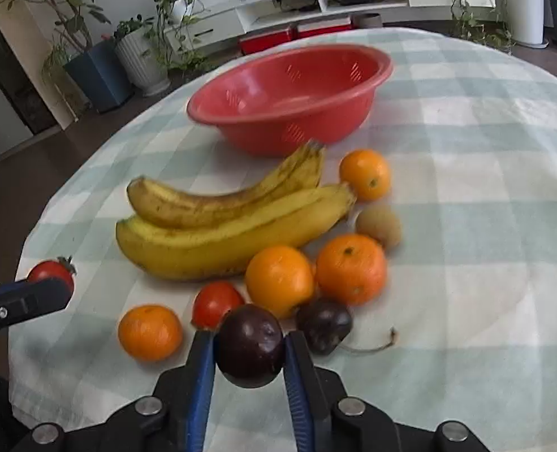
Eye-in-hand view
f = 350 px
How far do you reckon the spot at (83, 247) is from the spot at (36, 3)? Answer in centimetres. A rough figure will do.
318 centimetres.
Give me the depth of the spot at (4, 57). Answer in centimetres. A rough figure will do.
213 centimetres.
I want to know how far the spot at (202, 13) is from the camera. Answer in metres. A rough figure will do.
1.88 metres.
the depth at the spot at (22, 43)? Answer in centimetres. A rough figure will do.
208 centimetres.
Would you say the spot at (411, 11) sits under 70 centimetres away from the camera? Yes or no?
No.
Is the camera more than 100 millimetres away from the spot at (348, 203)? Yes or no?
Yes.
